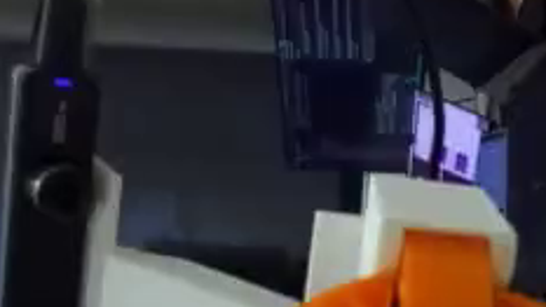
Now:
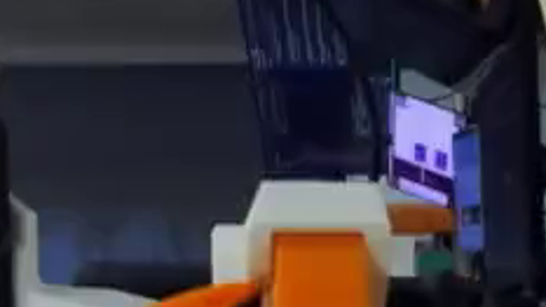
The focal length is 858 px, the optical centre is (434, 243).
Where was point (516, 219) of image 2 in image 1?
[545, 226]
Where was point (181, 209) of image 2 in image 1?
[196, 193]
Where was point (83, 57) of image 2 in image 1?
[109, 37]
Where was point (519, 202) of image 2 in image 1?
out of view
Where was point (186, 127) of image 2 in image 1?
[207, 113]
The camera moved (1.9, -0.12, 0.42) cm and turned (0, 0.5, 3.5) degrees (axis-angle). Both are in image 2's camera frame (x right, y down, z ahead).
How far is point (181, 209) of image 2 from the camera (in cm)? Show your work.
Match in image 1: (196, 193)
Lens distortion: small
With the camera's turn undone = (196, 193) rotated by (0, -0.5, -3.5) degrees = (185, 208)
Disparity in x = 185 - 181 = 4 px, too small to triangulate
Depth by eye ≈ 297.1 cm
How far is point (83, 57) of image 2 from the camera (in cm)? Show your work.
Match in image 1: (109, 37)
Lens distortion: small
With the camera's turn undone = (109, 37) rotated by (0, -0.5, -3.5) degrees = (88, 57)
Disparity in x = 88 - 83 = 5 px, too small to triangulate
Depth by eye ≈ 333.0 cm
